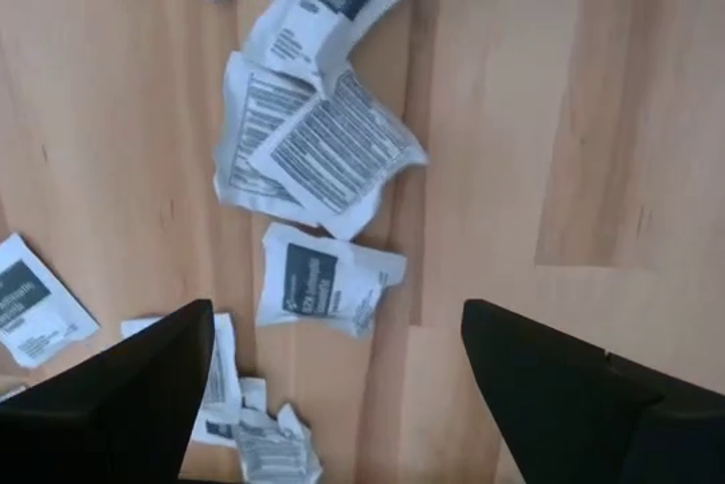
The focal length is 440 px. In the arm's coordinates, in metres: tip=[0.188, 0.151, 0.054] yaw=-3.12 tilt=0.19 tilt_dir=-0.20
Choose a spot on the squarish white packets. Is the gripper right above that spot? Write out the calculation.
Squarish white packets: at (324, 280)
Where the gripper would land: (360, 245)
Offset right in the image ≈ -0.013 m
Offset up in the image ≈ -0.016 m
Image right, in the arm's axes = (cos(yaw), sin(yaw)) = (cos(-3.12), sin(-3.12)) = (-1.000, -0.022)
Image up, in the arm's axes = (-sin(yaw), cos(yaw)) = (0.022, -1.000)
Move = offset right · image right + offset up · image up = -0.013 · (-1.000, -0.022) + (-0.016) · (0.022, -1.000) = (0.013, 0.016) m
Goal = tip + move = (0.188, 0.151) + (0.013, 0.016) = (0.201, 0.167) m
Length of the move = √(0.013² + 0.016²) = 0.021 m
Lined up (within 0.02 m)? 0.021 ≥ 0.02, so no
